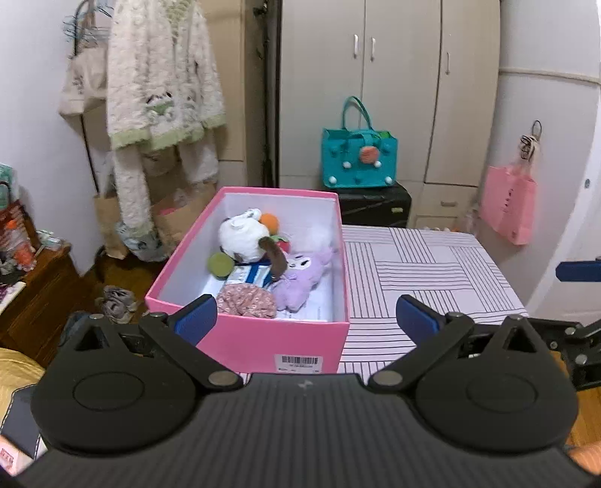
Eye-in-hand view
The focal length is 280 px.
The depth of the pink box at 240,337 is 25.5 cm.
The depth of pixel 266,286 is 40.0 cm.
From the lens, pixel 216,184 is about 137.9 cm away.
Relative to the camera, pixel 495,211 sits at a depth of 102.0 cm.
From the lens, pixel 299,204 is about 48.7 cm away.
